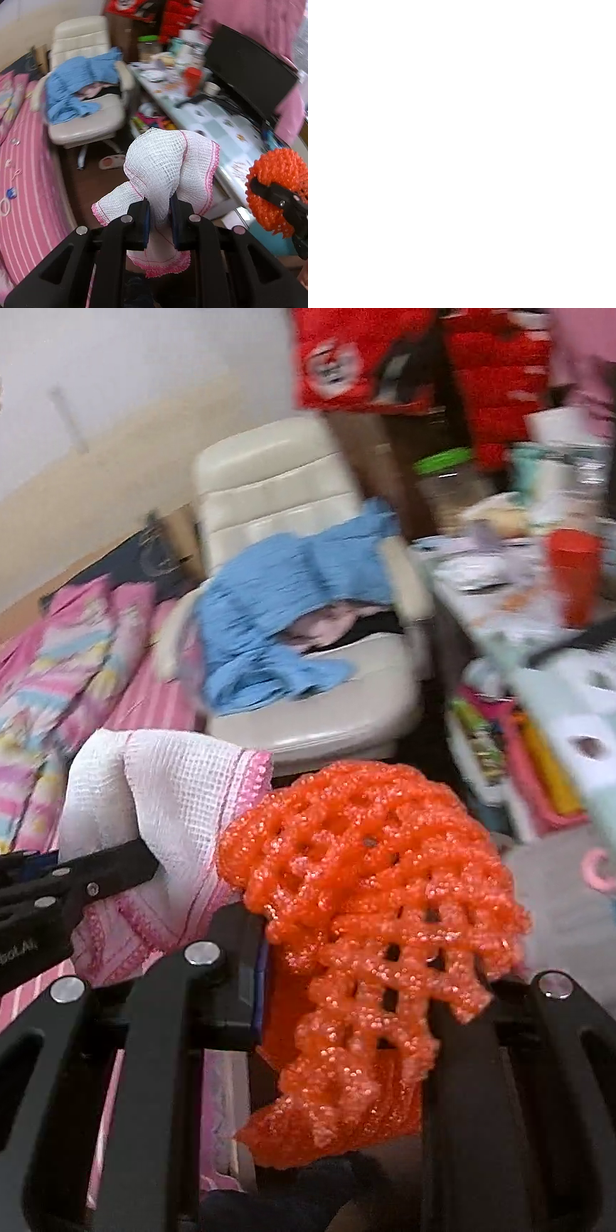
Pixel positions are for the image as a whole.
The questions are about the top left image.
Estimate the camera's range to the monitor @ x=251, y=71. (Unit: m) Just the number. 0.506
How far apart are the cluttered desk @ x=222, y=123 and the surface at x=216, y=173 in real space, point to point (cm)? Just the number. 25.9
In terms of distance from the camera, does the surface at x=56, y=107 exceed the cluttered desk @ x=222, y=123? yes
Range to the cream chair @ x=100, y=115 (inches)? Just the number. 33.3
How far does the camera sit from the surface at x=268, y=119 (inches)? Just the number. 21.3
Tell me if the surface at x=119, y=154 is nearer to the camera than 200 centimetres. yes
